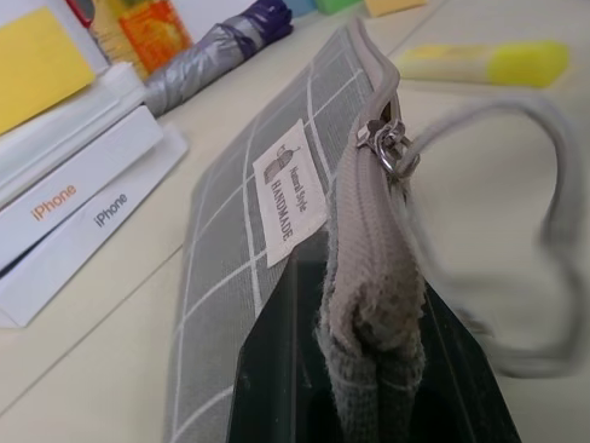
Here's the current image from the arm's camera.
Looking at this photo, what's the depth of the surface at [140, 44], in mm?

approximately 542 millimeters

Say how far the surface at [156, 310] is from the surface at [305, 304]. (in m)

approximately 0.173 meters

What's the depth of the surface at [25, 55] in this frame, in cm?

approximately 28.6 centimeters

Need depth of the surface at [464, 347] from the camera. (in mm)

approximately 67 millimeters

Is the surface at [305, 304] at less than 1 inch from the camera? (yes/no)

no

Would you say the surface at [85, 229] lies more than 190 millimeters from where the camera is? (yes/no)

yes

